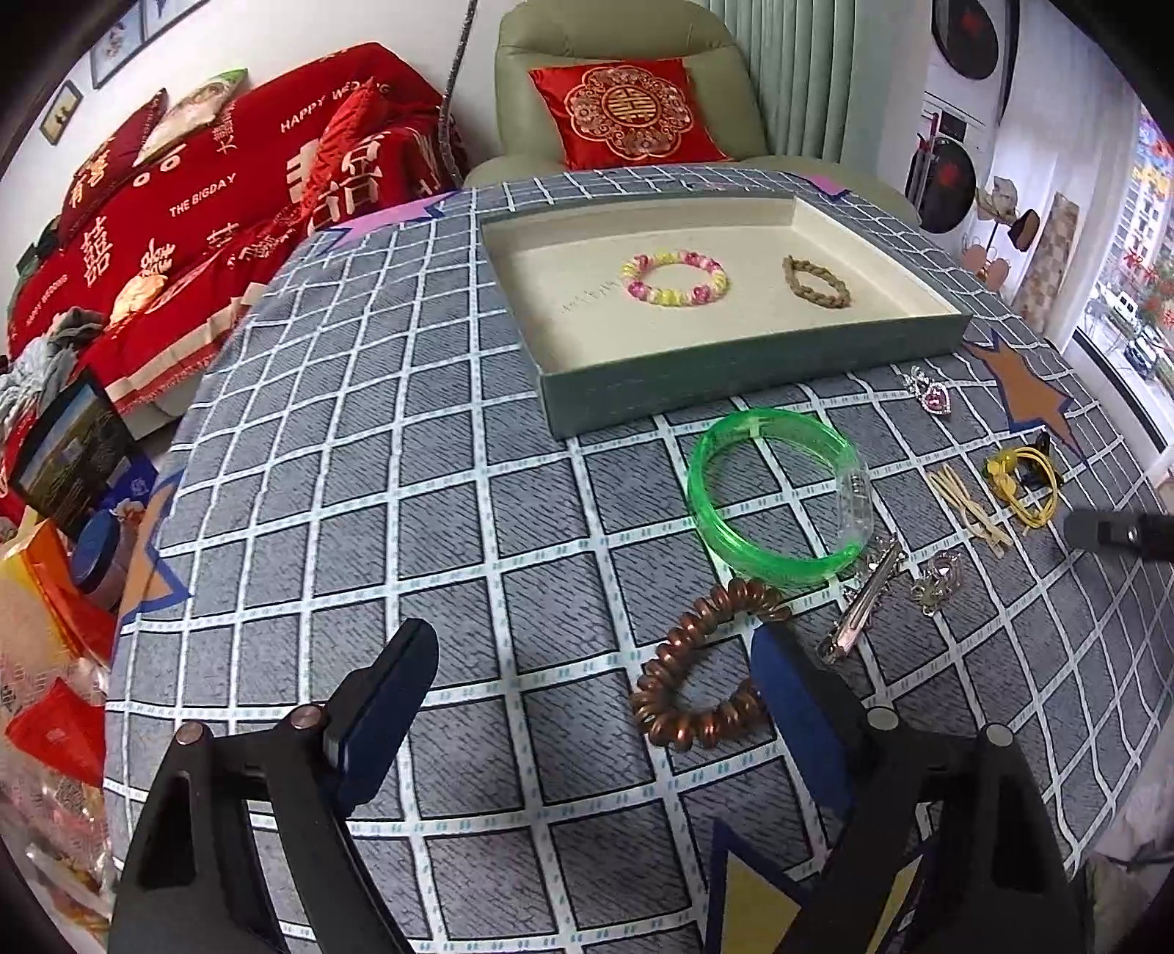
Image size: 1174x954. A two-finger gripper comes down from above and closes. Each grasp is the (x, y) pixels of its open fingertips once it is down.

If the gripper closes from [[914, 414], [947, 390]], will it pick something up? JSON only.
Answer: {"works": true}

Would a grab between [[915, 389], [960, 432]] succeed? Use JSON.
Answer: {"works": false, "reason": "finger_hits_object"}

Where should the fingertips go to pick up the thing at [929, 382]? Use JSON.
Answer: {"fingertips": [[923, 420], [949, 393]]}

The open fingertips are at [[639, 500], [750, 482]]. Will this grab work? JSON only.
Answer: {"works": true}

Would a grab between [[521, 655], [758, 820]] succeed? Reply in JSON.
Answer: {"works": false, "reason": "slips"}

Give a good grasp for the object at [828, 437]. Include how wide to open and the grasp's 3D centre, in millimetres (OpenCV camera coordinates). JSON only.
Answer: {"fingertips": [[665, 465], [870, 573]], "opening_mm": 89, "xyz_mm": [64, 6, 157]}

